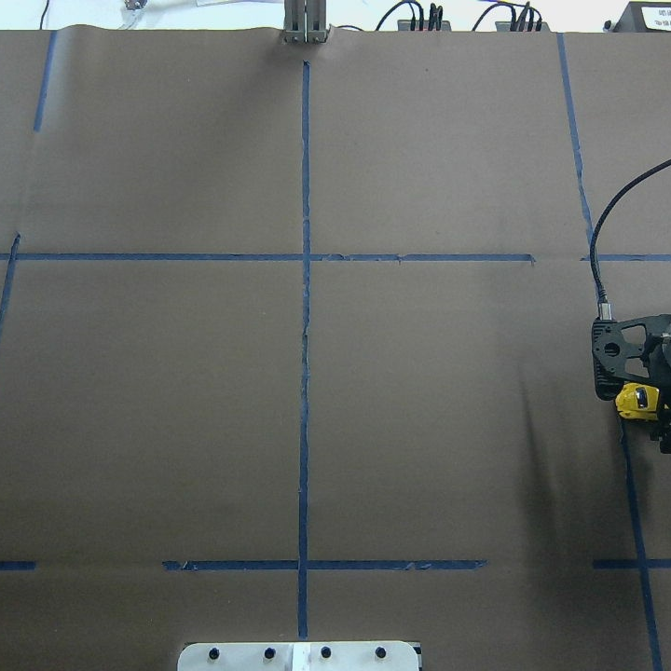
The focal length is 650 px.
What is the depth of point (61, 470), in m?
0.793
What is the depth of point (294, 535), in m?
0.765
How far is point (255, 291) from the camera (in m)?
0.882
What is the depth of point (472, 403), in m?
0.826
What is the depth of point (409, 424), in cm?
81.9
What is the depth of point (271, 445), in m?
0.805
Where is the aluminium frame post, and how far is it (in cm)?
(306, 20), 99.1 cm
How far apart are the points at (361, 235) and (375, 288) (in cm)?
7.9
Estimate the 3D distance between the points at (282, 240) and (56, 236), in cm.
31.4
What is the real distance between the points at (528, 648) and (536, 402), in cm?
28.5
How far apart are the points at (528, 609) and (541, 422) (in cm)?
22.1
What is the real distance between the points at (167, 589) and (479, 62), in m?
0.880
